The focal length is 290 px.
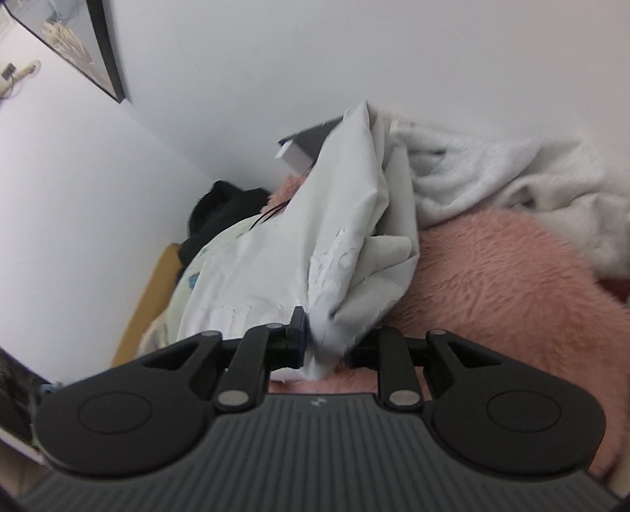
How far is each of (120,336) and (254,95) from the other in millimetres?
1341

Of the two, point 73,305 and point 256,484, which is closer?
point 256,484

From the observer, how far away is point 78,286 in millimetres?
1046

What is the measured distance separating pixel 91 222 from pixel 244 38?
118.9 cm

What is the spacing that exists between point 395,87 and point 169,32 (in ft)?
1.367

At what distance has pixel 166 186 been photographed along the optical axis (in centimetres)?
115.9

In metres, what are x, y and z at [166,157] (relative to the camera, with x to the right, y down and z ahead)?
(-0.688, -0.398, 1.132)

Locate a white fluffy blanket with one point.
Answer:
(512, 173)

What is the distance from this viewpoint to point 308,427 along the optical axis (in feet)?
0.160

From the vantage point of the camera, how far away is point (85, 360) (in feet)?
3.582

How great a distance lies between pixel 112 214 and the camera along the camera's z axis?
3.530ft

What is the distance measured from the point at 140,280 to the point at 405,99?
4.365 feet

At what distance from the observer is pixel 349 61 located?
29.3cm

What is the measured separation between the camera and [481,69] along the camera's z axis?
0.207 metres

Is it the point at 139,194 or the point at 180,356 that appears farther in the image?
the point at 139,194

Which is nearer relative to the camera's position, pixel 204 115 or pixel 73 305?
pixel 204 115

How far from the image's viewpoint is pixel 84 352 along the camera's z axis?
1.089m

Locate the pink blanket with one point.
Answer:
(491, 284)

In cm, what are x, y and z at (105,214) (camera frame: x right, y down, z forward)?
(-97.7, -14.7, 106.1)
